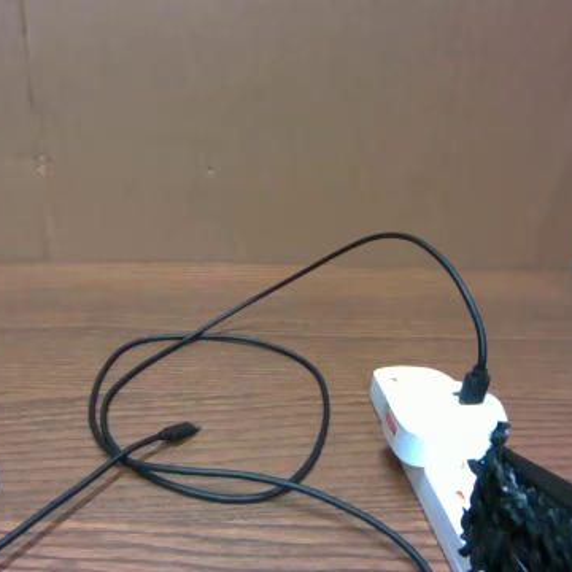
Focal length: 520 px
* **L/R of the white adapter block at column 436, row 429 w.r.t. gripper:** right
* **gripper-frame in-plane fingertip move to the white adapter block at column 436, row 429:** right by 11.9 cm, down by 13.0 cm
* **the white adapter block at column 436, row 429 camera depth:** 29.8 cm
